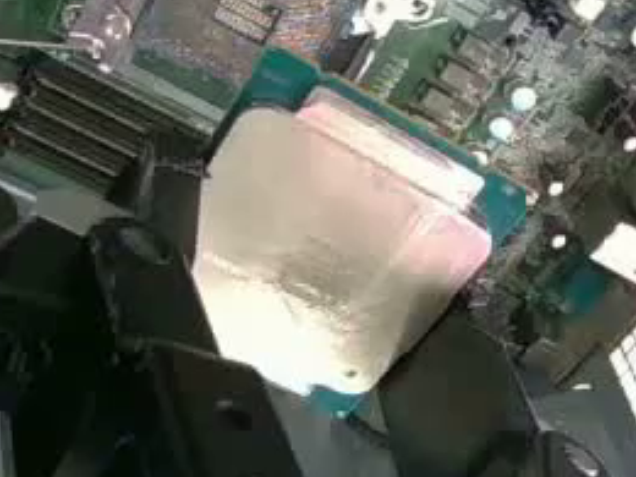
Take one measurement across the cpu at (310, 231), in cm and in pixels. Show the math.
Physical size ~ 4.3 cm
Endpoints: (204, 166), (442, 312)
Size in pixels = sqrt((442 - 204)**2 + (312 - 166)**2) = 279 px
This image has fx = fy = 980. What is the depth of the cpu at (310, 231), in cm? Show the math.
Depth = focal length * physical size / size in pixels = 980 * 4.3 / 279 = 15.1 cm
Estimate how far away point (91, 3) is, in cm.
30.5
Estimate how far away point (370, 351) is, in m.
0.154
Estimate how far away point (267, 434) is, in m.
0.085
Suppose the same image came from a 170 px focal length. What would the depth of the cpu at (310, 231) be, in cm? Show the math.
Depth = focal length * physical size / size in pixels = 170 * 4.3 / 279 = 2.6 cm
